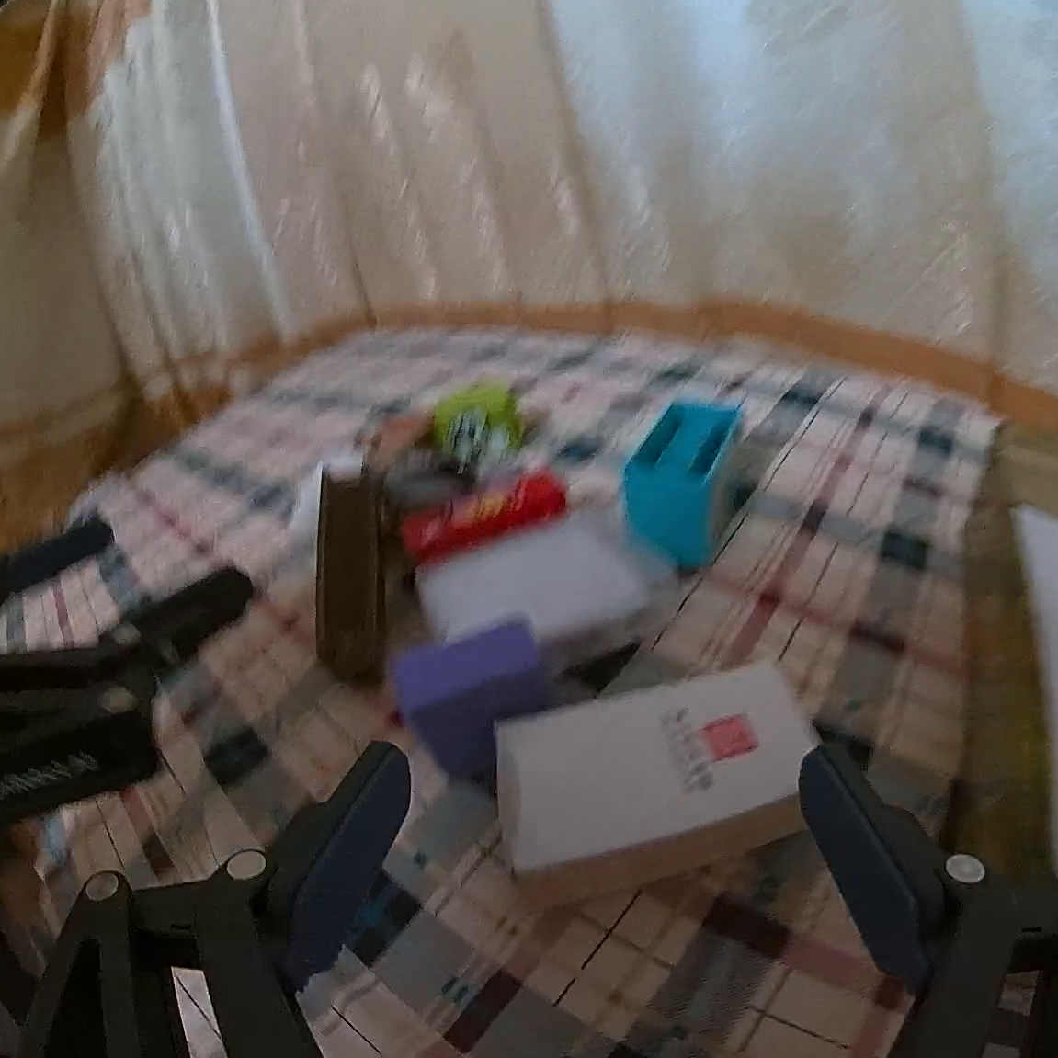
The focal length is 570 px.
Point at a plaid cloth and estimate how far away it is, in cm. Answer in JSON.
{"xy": [721, 1014], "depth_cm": 10.3}
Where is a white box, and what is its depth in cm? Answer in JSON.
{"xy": [643, 786], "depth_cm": 12.3}
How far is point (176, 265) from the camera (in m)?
0.619
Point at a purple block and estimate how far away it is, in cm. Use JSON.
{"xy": [475, 682], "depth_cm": 13.5}
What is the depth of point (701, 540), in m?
0.199
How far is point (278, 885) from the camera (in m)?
0.062
